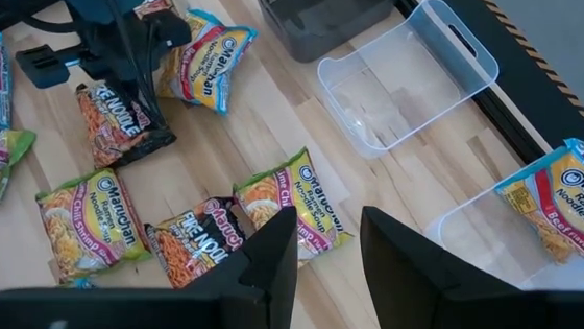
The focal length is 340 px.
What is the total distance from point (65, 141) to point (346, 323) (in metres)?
0.470

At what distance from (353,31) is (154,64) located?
11.30 inches

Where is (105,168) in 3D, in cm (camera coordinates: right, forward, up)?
(-25.2, 46.1, -0.6)

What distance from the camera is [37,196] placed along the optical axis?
45.4 cm

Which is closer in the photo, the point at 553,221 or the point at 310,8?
the point at 553,221

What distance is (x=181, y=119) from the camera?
1.639 feet

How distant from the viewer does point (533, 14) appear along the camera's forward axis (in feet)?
4.587

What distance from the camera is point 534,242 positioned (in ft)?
1.410

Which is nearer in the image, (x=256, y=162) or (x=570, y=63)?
(x=256, y=162)

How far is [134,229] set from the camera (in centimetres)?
44.3

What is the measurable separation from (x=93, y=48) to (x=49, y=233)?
0.802ft

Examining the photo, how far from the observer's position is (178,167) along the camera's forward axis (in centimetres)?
48.3

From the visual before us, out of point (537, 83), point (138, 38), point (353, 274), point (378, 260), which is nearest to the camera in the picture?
point (378, 260)

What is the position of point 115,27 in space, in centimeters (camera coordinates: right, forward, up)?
(-18.7, 35.9, 14.4)

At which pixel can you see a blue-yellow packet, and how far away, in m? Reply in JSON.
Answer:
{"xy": [576, 197], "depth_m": 0.364}

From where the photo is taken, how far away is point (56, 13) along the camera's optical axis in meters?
0.551

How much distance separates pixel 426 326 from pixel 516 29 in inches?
67.51

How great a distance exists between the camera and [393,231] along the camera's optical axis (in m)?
0.084
